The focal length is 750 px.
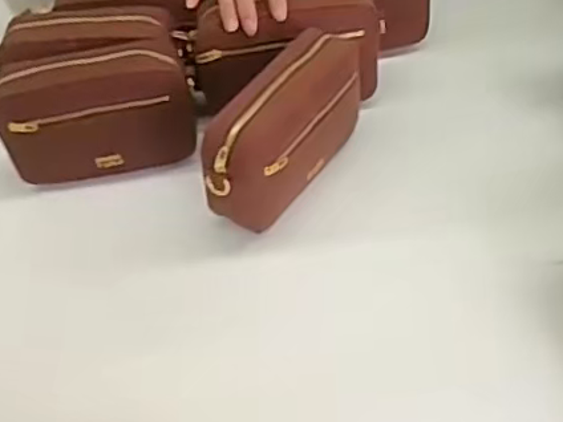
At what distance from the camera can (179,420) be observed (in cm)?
75.3

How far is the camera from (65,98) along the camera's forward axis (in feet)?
2.32

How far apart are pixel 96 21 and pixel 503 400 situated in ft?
1.78

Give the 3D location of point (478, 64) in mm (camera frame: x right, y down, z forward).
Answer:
(211, -157, 807)

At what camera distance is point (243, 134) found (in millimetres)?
629

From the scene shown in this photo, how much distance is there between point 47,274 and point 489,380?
0.44 metres

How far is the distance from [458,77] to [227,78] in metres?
0.25

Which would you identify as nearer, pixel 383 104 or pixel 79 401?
pixel 79 401

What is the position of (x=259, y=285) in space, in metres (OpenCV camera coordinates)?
(-0.023, 0.080, 0.794)

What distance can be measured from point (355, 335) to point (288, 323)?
71mm

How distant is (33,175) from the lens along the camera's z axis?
735 millimetres

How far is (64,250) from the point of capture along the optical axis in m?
0.76

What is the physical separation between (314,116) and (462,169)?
178 millimetres

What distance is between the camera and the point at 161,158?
76.5 centimetres

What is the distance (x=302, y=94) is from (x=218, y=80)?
0.17 m

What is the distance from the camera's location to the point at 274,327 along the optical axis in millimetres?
784

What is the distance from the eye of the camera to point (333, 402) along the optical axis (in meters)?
0.75

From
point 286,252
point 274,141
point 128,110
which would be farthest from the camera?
point 286,252

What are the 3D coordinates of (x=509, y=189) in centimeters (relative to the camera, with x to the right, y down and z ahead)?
(21.9, -2.1, 72.6)

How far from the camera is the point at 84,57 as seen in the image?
0.73m

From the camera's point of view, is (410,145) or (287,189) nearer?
(287,189)

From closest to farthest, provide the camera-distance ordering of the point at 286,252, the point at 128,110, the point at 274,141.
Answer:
the point at 274,141, the point at 128,110, the point at 286,252

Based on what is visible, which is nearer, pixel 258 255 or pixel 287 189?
pixel 287 189
